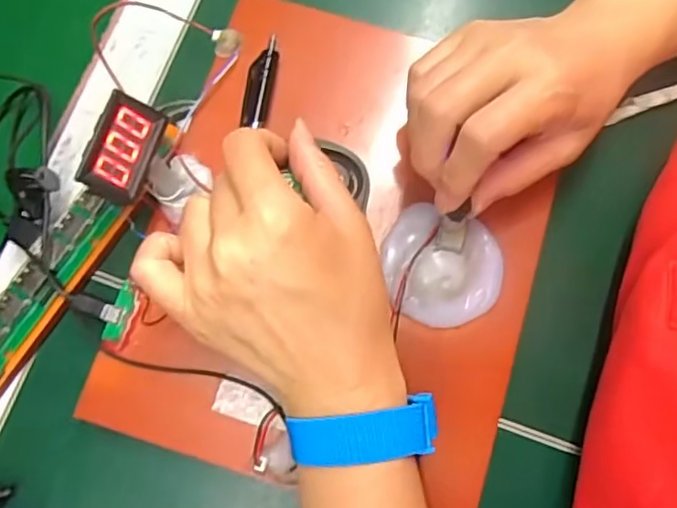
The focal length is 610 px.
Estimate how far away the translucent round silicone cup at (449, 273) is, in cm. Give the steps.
Edge pixels: (431, 203), (432, 328)
True span: about 6.4 cm
Apparent span = sqrt((432 - 431)^2 + (328 - 203)^2) = 125 px
Depth = focal length * true span / apparent span = 610 * 6.4 / 125 = 31.2 cm
